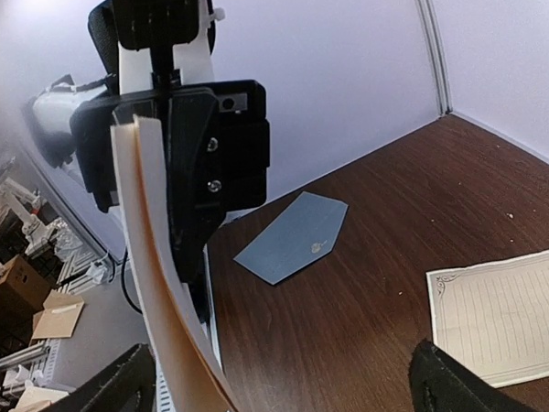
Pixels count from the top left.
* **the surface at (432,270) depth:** 16.4 inches
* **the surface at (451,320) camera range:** 13.5 inches
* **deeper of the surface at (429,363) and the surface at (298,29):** the surface at (298,29)
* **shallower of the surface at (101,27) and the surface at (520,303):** the surface at (101,27)
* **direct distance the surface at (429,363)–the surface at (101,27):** 10.4 inches
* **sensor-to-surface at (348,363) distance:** 14.4 inches
